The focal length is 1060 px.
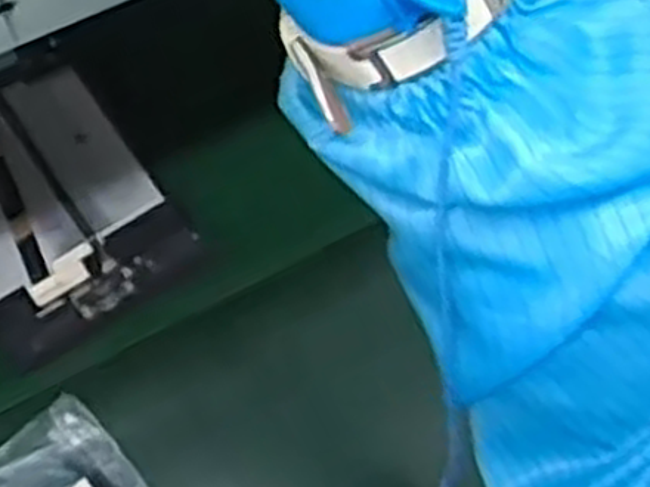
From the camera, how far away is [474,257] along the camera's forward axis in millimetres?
289

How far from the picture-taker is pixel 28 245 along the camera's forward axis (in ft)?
2.33

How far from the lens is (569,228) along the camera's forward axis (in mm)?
285

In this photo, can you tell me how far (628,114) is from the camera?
27.7 centimetres

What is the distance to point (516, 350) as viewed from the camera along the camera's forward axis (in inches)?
11.86

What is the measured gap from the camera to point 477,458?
36.2 centimetres

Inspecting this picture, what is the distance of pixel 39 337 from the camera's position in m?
0.68

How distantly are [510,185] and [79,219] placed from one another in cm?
49.7

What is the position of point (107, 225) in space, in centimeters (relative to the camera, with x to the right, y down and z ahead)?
(-14.7, -1.3, 71.3)

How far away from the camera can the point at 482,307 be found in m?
0.30

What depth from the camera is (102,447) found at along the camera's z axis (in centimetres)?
66.7

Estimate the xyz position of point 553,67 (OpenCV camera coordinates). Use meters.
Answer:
(0.060, -0.047, 0.280)

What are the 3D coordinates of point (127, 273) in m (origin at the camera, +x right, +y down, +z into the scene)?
(-0.131, 0.019, 0.701)
